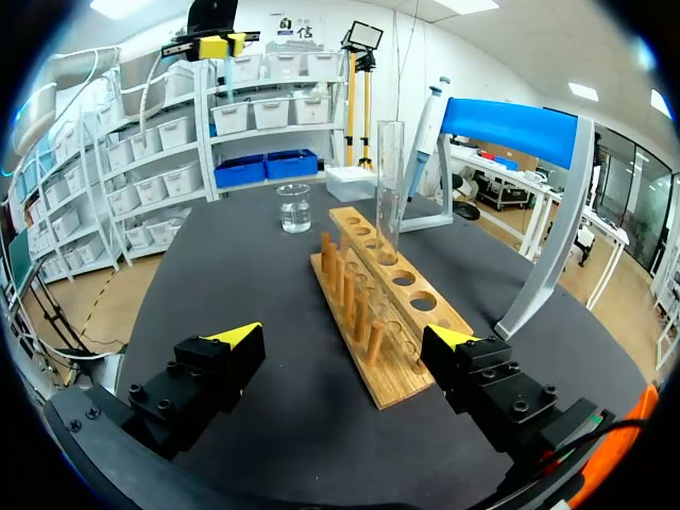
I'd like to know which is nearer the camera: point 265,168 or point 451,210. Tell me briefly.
Point 451,210, by the look of it.
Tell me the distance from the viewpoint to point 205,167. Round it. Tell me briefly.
The depth is 1.5 m.
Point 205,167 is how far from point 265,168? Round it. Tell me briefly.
Straight line: 0.5 m.
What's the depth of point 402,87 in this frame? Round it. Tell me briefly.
It's roughly 2.1 m from the lens.
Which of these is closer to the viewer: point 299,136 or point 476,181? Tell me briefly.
Looks like point 299,136.
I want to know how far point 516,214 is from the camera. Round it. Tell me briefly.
2.6 m.
